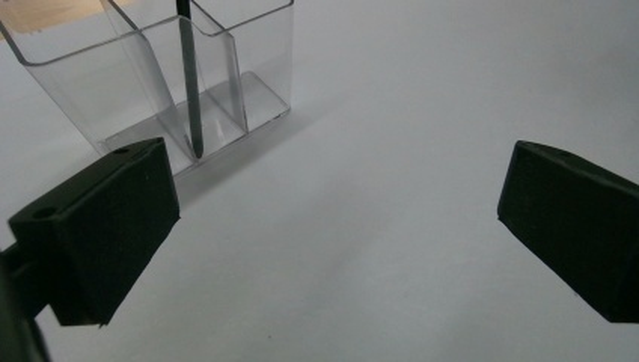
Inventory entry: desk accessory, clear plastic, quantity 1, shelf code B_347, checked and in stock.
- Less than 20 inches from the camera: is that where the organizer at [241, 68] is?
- yes
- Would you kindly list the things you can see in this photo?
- I can see a clear divided organizer, a thin dark pen-like stick inside it, a pale surface, and two dark gripper jaws.
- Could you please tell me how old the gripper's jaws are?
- I can't tell the age of the jaws from a photo.
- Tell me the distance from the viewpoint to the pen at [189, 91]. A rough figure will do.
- approximately 7 inches
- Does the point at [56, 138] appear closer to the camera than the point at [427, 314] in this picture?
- no
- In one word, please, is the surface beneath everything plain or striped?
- Plain
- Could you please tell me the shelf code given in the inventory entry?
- Shelf code B_347
